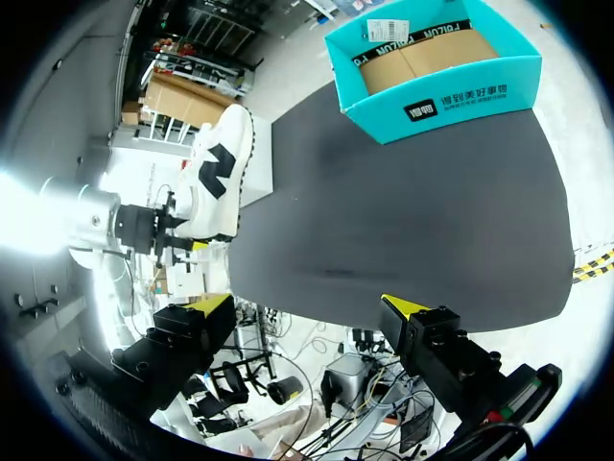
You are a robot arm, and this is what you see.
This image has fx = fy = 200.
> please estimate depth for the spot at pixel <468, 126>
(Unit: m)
0.271 metres or so.
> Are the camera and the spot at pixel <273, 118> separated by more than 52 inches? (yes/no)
yes
